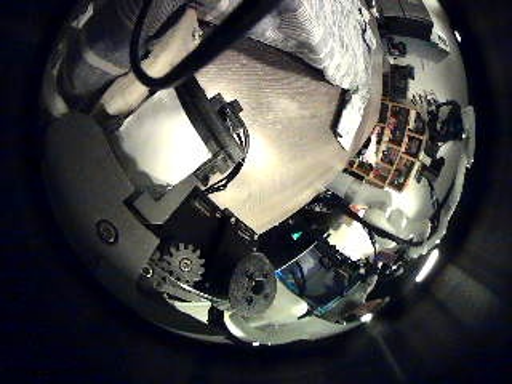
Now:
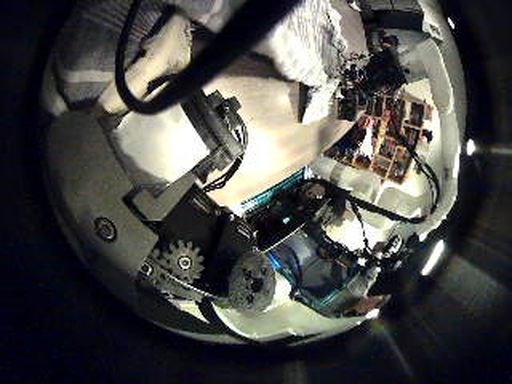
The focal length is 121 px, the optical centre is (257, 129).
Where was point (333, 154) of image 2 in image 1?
hidden
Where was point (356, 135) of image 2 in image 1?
hidden
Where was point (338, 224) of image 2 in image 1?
[335, 229]
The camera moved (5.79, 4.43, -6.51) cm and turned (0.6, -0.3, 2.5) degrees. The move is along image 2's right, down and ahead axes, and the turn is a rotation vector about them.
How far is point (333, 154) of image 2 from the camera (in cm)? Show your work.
Match in image 1: hidden, so can't triangulate
Estimated depth ≈ 217.9 cm
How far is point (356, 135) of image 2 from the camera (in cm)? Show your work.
Match in image 1: hidden, so can't triangulate
Estimated depth ≈ 141.4 cm
